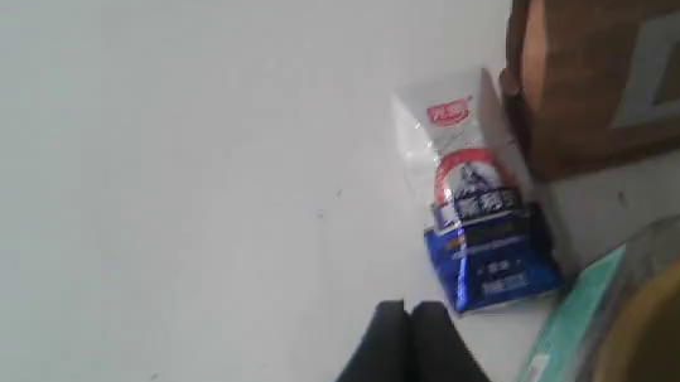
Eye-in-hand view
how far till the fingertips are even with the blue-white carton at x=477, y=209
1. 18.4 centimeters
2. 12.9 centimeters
2.
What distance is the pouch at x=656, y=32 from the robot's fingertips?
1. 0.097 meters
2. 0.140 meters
2.
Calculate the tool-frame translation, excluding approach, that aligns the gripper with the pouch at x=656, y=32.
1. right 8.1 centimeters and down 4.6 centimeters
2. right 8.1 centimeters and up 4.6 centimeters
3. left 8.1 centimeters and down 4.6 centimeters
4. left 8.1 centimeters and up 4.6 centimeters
2.
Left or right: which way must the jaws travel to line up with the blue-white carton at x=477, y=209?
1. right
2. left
1.
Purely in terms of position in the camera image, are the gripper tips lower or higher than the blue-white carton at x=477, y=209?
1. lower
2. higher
1.
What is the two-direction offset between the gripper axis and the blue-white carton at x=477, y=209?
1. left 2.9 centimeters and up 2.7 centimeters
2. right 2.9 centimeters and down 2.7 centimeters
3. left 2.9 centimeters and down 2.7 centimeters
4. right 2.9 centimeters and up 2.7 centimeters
2.
